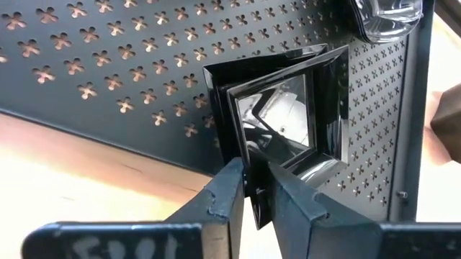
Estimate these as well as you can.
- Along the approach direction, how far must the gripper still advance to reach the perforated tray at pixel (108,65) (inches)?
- 0.4 inches
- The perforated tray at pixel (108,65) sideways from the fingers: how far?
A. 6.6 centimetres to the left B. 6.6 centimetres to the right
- A.
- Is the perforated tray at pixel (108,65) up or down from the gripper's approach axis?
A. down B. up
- B.
